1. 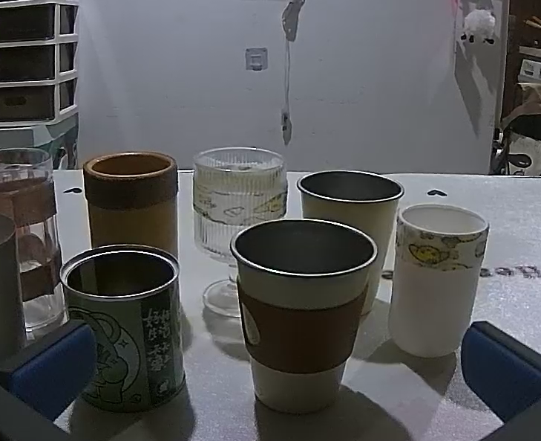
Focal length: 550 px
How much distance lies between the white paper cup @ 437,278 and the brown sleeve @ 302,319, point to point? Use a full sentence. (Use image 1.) Going straight from the white paper cup @ 437,278 to the brown sleeve @ 302,319 covers 112 mm.
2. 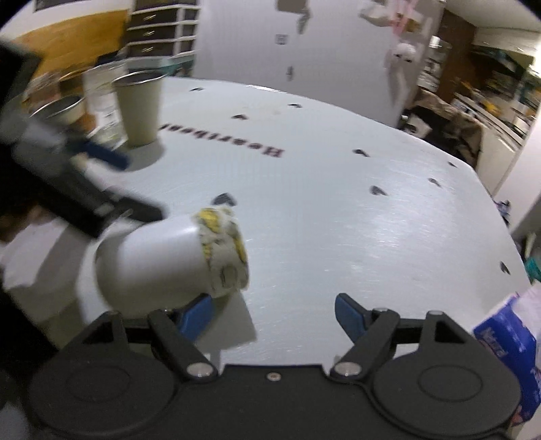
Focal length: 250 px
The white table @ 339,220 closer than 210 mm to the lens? No.
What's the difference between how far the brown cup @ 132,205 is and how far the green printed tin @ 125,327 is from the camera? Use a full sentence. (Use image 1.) The front-to-back separation from the green printed tin @ 125,327 back to the brown cup @ 132,205 is 89 mm.
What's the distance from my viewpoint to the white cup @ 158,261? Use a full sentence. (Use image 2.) Along the camera's viewing axis, the white cup @ 158,261 is 135 mm out.
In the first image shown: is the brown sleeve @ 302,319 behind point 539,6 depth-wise No.
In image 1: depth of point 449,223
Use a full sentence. From the lens, point 449,223 is about 391 mm away.
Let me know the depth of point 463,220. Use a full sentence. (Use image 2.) The range from the camera to point 463,220 is 342 mm.
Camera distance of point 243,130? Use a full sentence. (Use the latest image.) Measured from the camera, point 243,130 is 401 mm away.
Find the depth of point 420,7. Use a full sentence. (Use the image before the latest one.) From the lens, point 420,7 is about 1332 mm away.
